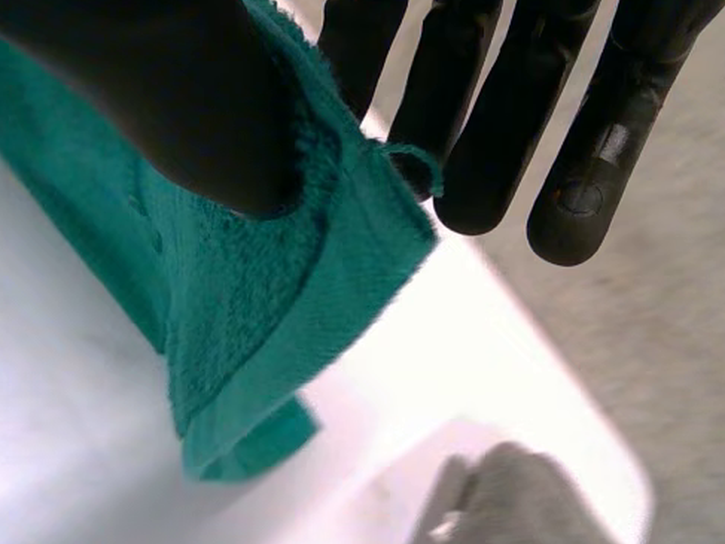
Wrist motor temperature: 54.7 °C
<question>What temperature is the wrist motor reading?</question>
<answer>The wrist motor is reading 54.7 °C.</answer>
<question>Depth estimate for pixel [332, 416], please.</question>
<answer>44.3 cm</answer>
<question>Which has more distance from the camera: pixel [163, 316] or pixel [435, 306]?</question>
<answer>Pixel [435, 306]</answer>
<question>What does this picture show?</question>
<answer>Black robotic fingers are at a green cloth above a white surface, with a blurry grey-beige area beyond its edge.</answer>
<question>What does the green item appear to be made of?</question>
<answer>Terry fabric</answer>
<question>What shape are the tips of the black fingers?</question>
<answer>The tips of the black fingers are rounded.</answer>
<question>Tell me the distance from the camera to the point at [509, 537].</question>
<answer>39.9 cm</answer>
